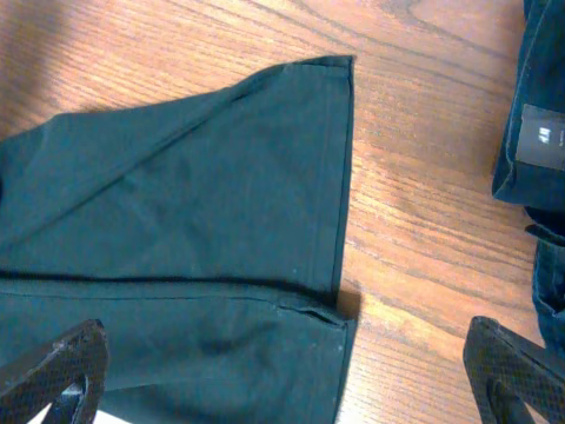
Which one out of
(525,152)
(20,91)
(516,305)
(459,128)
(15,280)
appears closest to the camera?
(525,152)

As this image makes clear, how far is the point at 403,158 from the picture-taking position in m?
0.287

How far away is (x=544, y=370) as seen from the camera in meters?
0.069

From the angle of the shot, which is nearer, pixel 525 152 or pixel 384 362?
pixel 525 152

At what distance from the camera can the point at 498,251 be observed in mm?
269

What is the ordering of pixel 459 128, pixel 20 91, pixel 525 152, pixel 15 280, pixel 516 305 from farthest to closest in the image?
pixel 20 91
pixel 15 280
pixel 459 128
pixel 516 305
pixel 525 152

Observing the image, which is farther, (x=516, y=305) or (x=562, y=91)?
(x=516, y=305)

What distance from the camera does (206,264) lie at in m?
0.297

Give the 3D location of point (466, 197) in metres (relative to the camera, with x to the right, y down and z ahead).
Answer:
(0.134, -0.011, 0.277)

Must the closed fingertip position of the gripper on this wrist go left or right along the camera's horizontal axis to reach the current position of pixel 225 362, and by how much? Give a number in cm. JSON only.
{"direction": "left", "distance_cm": 4.2}

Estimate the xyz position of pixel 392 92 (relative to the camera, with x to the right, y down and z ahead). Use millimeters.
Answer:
(86, -93, 295)

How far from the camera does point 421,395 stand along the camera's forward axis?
264 mm

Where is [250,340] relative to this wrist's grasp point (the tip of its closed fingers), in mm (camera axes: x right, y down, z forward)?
(-24, 61, 189)

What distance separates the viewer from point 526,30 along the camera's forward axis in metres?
0.264

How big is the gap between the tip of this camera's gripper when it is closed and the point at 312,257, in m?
0.193

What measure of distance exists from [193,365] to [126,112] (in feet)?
0.702

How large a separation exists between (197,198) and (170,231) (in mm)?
34

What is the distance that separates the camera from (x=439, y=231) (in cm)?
27.7

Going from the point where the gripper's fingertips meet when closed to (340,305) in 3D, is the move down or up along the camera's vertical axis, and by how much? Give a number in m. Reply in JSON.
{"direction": "down", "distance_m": 0.034}

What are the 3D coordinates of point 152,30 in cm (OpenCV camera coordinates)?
(-11.4, -16.0, 33.3)

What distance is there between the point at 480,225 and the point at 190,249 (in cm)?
21.8

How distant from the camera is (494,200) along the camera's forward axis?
0.274m

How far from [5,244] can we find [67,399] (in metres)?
0.303

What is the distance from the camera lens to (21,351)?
29.7cm

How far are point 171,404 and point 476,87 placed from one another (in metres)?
0.331

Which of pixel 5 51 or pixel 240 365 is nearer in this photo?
pixel 240 365

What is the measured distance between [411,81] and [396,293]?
162mm
